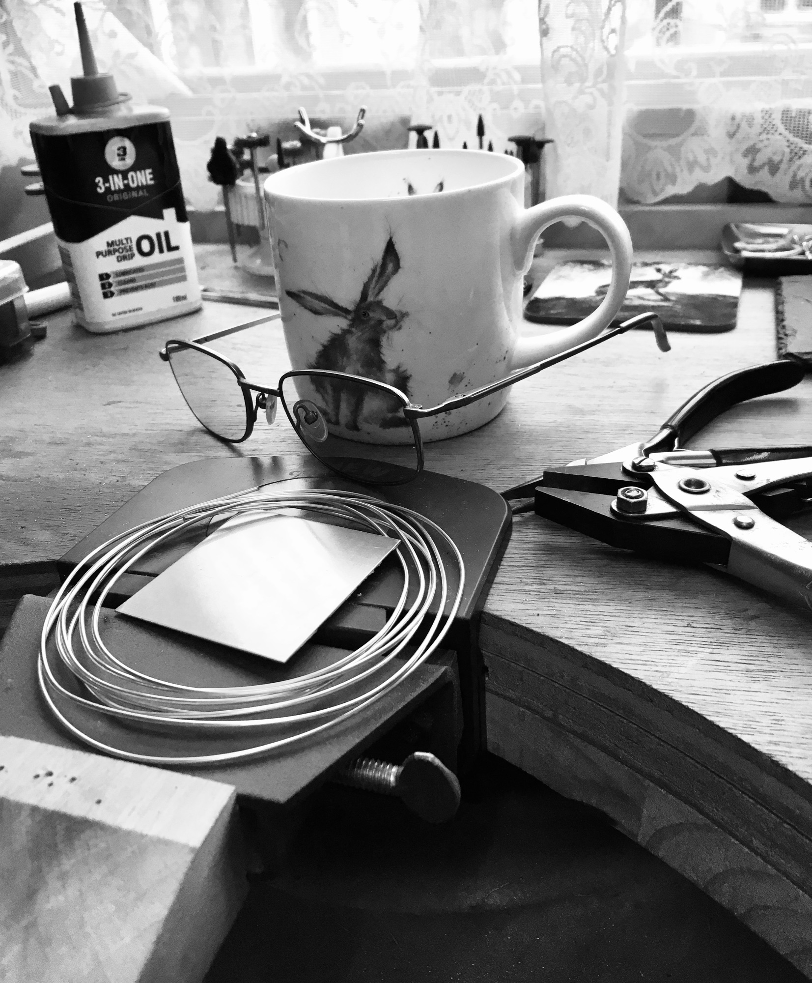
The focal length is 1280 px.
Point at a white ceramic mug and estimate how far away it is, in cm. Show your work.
Location: (421, 276)
Endpoints: (273, 255), (621, 297)
Apparent size = sqrt((621 - 273)**2 + (297 - 255)**2) = 351 px
True size ~ 11.5 cm
Depth = focal length * true size / apparent size = 1280 * 11.5 / 351 = 41.9 cm
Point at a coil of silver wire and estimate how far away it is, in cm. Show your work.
Location: (253, 705)
Endpoints: (43, 696), (462, 584)
Apparent size = sqrt((462 - 43)**2 + (696 - 584)**2) = 434 px
True size ~ 11.7 cm
Depth = focal length * true size / apparent size = 1280 * 11.7 / 434 = 34.5 cm
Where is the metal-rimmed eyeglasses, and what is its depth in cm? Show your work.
Location: (336, 406)
Endpoints: (187, 402), (666, 347)
Apparent size = sqrt((666 - 187)**2 + (402 - 347)**2) = 482 px
True size ~ 16.5 cm
Depth = focal length * true size / apparent size = 1280 * 16.5 / 482 = 43.8 cm
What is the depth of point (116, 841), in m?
0.309
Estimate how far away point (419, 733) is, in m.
0.363
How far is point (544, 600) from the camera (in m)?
0.363
